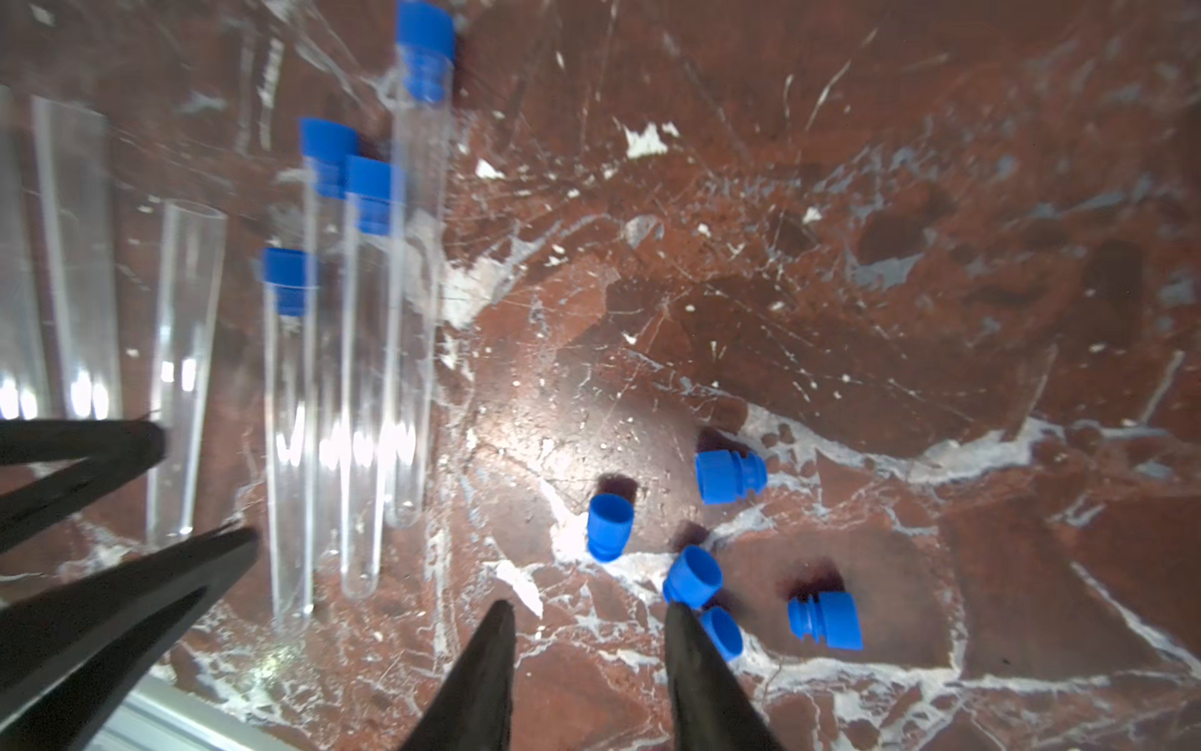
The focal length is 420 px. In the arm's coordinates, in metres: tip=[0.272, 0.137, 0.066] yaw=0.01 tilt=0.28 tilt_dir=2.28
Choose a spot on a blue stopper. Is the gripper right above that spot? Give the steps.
Blue stopper: at (610, 512)
Going straight down, the gripper lands at: (618, 491)
Gap right in the image ≈ -0.001 m
Gap up in the image ≈ -0.005 m
Image right, in the arm's axes = (cos(yaw), sin(yaw)) = (cos(0.01), sin(0.01)) = (1.000, 0.010)
Image up, in the arm's axes = (-sin(yaw), cos(yaw)) = (-0.010, 1.000)
Move = gap right * image right + gap up * image up = -0.001 * (1.000, 0.010) + (-0.005) * (-0.010, 1.000) = (-0.001, -0.005) m
Target = tip + move = (0.272, 0.137) + (-0.001, -0.005) = (0.271, 0.132) m
Distance to move = sqrt((-0.001)^2 + (-0.005)^2) = 0.005 m
Lined up (within 0.02 m)? 0.005 < 0.02, so yes
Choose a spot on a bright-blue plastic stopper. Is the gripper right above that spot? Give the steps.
Bright-blue plastic stopper: at (732, 475)
Going straight down, the gripper lands at: (618, 491)
Gap right in the image ≈ 0.036 m
Gap up in the image ≈ 0.013 m
Image right, in the arm's axes = (cos(yaw), sin(yaw)) = (cos(0.01), sin(0.01)) = (1.000, 0.010)
Image up, in the arm's axes = (-sin(yaw), cos(yaw)) = (-0.010, 1.000)
Move = gap right * image right + gap up * image up = 0.036 * (1.000, 0.010) + 0.013 * (-0.010, 1.000) = (0.036, 0.013) m
Target = tip + move = (0.272, 0.137) + (0.036, 0.013) = (0.308, 0.150) m
Distance to move = sqrt(0.036^2 + 0.013^2) = 0.038 m
Lined up (within 0.02 m)? 0.038 >= 0.02, so no
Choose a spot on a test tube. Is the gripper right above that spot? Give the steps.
Test tube: at (194, 225)
Going straight down, the gripper lands at: (618, 491)
Gap right in the image ≈ -0.161 m
Gap up in the image ≈ 0.085 m
Image right, in the arm's axes = (cos(yaw), sin(yaw)) = (cos(0.01), sin(0.01)) = (1.000, 0.010)
Image up, in the arm's axes = (-sin(yaw), cos(yaw)) = (-0.010, 1.000)
Move = gap right * image right + gap up * image up = -0.161 * (1.000, 0.010) + 0.085 * (-0.010, 1.000) = (-0.162, 0.083) m
Target = tip + move = (0.272, 0.137) + (-0.162, 0.083) = (0.110, 0.220) m
Distance to move = sqrt((-0.162)^2 + 0.083^2) = 0.182 m
Lined up (within 0.02 m)? 0.182 >= 0.02, so no
